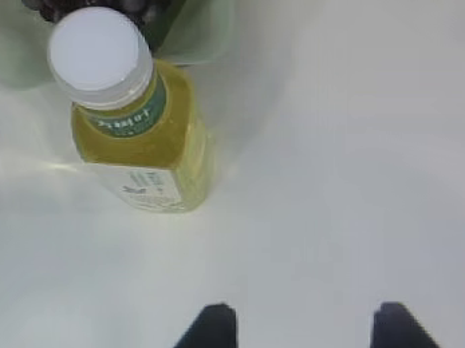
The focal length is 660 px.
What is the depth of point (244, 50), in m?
0.499
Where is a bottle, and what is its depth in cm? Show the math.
Position in the image: (140, 134)
Edges: (73, 130), (192, 91)
Size in the image = √((192 − 73)² + (130 − 91)²) = 125 px
True size ≈ 6.3 cm
Depth = focal length × true size / size in the image = 660 × 6.3 / 125 = 33.3 cm
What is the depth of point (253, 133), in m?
0.483
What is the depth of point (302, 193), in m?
0.473
